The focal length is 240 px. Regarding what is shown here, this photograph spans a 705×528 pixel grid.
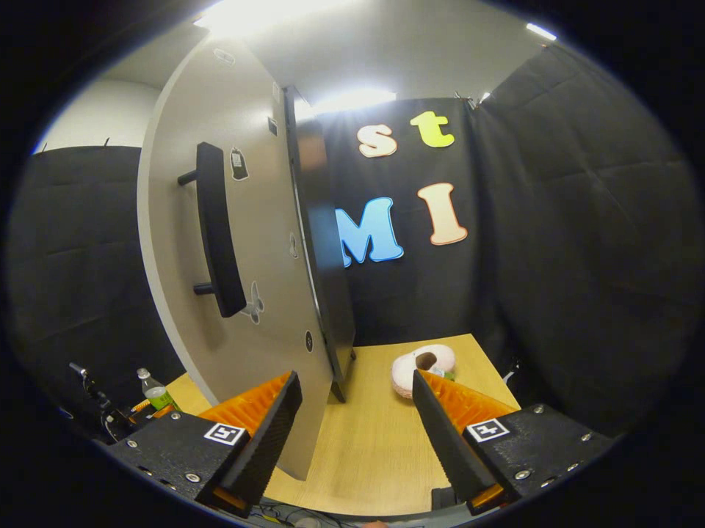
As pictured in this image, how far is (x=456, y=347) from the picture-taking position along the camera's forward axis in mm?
737

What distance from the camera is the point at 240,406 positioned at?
0.089m

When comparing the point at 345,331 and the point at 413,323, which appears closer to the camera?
the point at 345,331

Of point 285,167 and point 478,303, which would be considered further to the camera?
point 478,303

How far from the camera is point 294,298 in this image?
356mm

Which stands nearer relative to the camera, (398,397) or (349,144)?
(398,397)

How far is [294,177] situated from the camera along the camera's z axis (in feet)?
1.363

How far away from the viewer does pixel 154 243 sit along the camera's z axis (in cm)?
11.0

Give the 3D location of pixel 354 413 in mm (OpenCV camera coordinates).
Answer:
(3, 434, 487)

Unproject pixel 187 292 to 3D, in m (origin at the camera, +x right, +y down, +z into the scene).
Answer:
(-0.120, 0.022, 0.139)

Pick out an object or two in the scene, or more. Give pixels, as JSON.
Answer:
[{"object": "open door", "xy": [236, 242]}]

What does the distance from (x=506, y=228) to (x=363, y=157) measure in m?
0.727

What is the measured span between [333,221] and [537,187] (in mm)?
743

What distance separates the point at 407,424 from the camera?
0.413 meters

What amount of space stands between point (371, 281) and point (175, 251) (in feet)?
2.856

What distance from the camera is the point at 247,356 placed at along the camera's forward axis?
202mm

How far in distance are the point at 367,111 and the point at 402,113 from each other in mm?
188

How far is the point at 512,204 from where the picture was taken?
748 mm
